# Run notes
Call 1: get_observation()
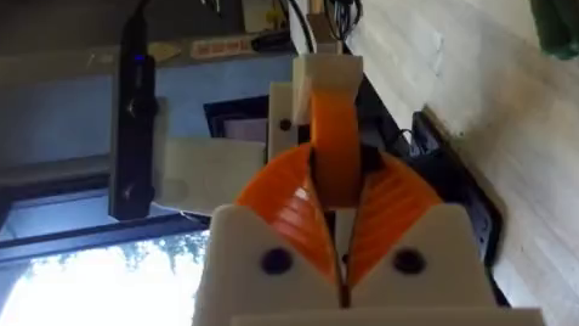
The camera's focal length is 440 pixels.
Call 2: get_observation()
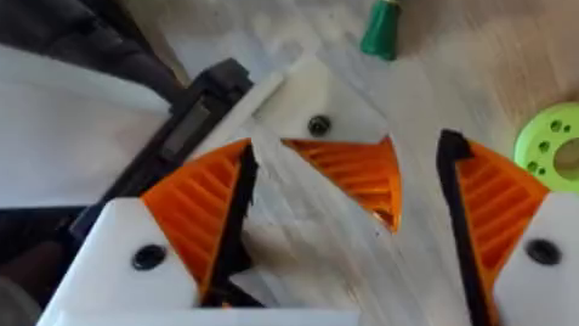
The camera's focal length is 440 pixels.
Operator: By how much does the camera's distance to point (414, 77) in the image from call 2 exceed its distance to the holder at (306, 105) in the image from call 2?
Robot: 16 centimetres farther.
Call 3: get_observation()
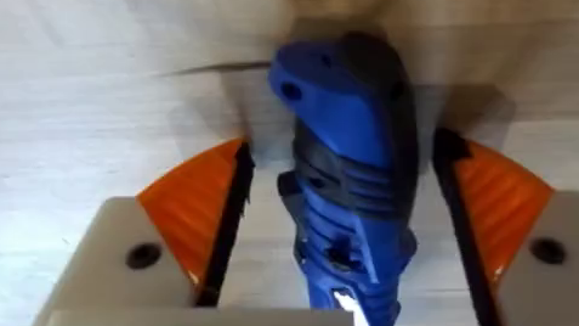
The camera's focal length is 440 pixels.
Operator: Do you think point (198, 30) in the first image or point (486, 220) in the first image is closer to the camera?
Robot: Point (486, 220) in the first image is nearer the lens.
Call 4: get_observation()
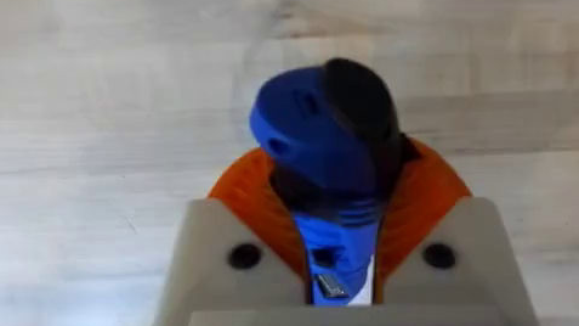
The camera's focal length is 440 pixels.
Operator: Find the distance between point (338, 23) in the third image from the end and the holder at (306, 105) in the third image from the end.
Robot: 19 centimetres
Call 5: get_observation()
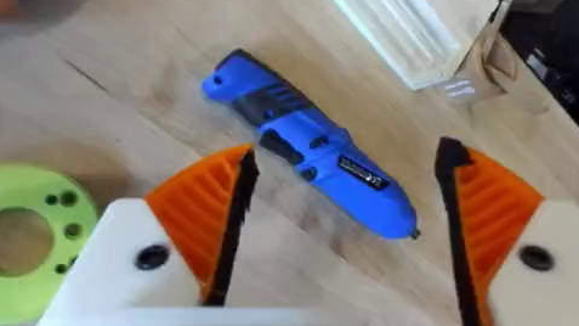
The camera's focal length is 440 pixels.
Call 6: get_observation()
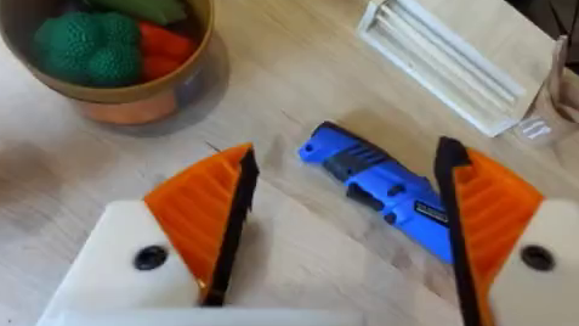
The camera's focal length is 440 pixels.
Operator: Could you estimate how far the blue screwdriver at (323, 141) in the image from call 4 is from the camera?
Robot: Roughly 14 centimetres.
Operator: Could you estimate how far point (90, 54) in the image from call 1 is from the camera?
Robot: About 390 centimetres.
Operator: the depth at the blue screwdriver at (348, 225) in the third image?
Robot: Approximately 19 centimetres.
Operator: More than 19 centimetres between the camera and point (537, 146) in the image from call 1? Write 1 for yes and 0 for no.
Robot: 1
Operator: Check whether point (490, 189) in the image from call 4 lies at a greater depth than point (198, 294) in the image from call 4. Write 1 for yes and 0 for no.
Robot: 1
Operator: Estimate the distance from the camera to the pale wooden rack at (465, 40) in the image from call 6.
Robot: That's 45 centimetres.
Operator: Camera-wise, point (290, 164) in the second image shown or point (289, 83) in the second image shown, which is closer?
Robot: That would be point (289, 83) in the second image shown.
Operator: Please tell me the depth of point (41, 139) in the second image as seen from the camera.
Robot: That's 16 centimetres.
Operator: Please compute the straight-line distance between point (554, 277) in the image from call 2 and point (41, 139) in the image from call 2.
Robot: Roughly 16 centimetres in a straight line.
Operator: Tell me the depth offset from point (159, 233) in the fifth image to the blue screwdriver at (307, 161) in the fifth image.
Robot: By about 21 centimetres.
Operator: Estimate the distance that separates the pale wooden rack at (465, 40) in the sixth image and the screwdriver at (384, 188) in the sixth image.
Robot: Roughly 19 centimetres in a straight line.
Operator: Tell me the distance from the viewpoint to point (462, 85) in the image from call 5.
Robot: Its depth is about 43 centimetres.
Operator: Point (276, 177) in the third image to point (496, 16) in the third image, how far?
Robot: Estimated: 12 centimetres.
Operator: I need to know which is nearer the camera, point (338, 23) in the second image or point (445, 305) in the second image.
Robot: Looks like point (338, 23) in the second image.
